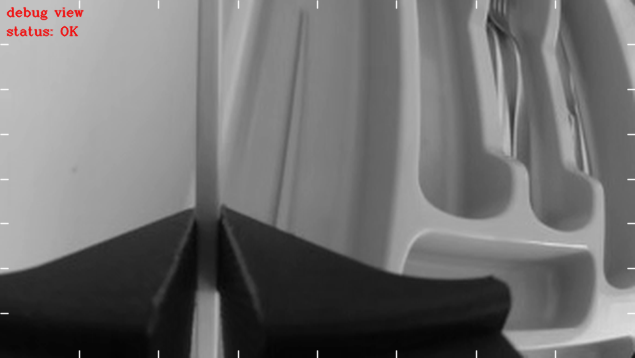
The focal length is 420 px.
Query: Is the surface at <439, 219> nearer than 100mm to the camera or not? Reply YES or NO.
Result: NO
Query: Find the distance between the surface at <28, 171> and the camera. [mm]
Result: 182
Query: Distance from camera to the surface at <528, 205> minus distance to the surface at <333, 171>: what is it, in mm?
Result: -31
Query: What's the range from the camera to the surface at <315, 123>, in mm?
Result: 227
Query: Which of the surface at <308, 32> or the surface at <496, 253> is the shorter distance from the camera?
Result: surface at <496, 253>
